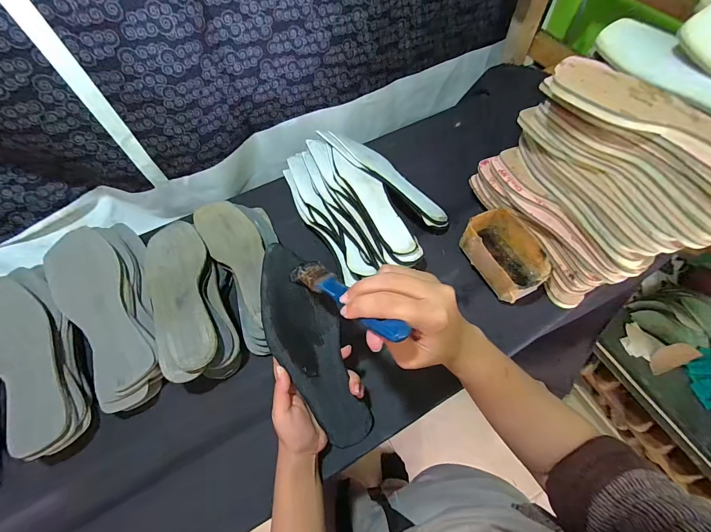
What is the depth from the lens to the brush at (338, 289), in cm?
27.9
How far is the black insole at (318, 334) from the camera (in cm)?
36.3
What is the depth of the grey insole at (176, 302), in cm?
43.6
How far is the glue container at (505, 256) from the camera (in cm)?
48.6
